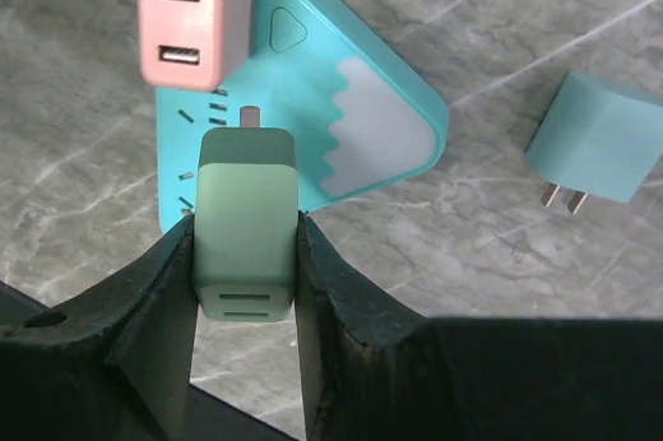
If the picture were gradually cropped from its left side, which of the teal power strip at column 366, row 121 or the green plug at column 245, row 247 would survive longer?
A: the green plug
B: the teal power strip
B
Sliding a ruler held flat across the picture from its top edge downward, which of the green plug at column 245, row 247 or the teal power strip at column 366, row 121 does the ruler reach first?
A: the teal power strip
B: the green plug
A
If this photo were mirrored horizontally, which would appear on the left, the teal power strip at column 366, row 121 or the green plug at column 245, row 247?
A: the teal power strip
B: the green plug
A
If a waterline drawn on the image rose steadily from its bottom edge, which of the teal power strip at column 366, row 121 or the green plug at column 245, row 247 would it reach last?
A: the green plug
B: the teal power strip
B
